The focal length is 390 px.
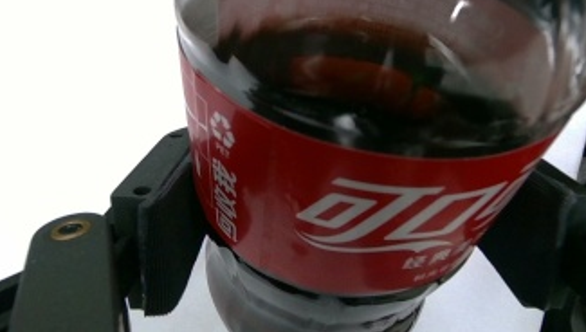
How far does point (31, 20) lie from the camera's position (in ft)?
1.042

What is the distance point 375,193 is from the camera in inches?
2.14

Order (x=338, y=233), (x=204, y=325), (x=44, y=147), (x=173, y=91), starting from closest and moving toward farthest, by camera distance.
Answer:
(x=338, y=233) < (x=204, y=325) < (x=44, y=147) < (x=173, y=91)

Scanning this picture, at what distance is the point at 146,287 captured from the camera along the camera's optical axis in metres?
0.076

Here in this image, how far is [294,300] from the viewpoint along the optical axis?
0.251 feet

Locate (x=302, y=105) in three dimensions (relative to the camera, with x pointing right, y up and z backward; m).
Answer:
(0.001, 0.008, -0.051)

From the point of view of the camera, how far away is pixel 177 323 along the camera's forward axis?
17.4 centimetres

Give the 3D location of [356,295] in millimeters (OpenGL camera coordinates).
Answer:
(12, -23, -72)

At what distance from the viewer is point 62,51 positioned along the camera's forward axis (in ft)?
0.970

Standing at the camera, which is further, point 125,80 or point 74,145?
point 125,80

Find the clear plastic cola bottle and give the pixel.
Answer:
(374,112)

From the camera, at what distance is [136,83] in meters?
0.279

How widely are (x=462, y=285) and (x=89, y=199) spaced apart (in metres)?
0.200

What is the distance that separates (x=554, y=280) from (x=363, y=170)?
55mm

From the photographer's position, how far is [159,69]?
293 mm

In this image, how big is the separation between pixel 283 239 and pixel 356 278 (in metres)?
0.015

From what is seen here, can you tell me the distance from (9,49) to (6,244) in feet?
0.571

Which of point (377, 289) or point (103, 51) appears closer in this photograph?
point (377, 289)
